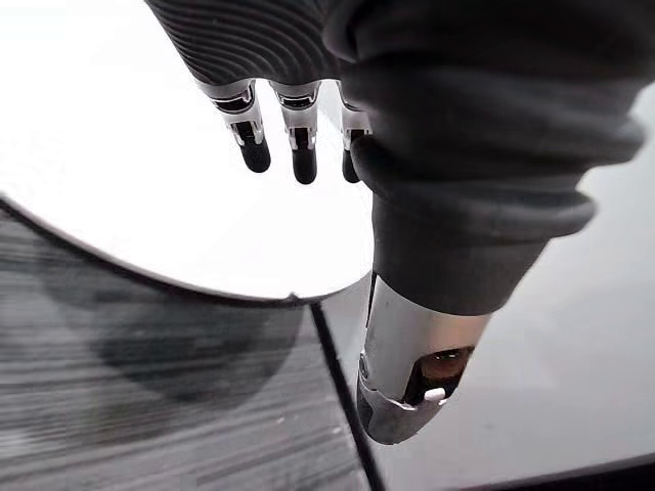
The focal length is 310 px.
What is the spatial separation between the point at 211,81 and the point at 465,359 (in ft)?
0.36

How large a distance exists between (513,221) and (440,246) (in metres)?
0.01

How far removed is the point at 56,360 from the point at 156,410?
0.17m

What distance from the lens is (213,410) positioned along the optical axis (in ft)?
1.88

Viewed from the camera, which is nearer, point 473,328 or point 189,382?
point 473,328

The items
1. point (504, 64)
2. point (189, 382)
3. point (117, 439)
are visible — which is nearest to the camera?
point (504, 64)

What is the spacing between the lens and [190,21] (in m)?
0.07

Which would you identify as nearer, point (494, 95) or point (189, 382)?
point (494, 95)

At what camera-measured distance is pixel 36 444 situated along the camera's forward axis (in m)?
0.41

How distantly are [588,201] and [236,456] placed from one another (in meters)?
0.65

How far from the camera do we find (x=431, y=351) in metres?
0.08

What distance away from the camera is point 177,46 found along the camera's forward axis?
0.268 ft

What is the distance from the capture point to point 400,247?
7.1cm

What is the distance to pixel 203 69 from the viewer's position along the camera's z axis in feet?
0.29

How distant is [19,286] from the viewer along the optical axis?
49.6 centimetres

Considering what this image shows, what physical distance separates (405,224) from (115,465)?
1.948 ft

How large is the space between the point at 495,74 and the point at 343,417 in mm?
799

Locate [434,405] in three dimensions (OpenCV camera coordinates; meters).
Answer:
(0.031, 0.048, 0.100)

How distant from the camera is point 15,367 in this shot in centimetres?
43.9

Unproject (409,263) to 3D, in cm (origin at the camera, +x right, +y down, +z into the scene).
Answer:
(1.7, 0.2, 7.1)

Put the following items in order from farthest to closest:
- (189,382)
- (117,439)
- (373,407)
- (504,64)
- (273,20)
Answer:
(189,382), (117,439), (373,407), (273,20), (504,64)

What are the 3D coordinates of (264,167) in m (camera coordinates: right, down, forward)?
(-0.041, -0.049, 0.175)
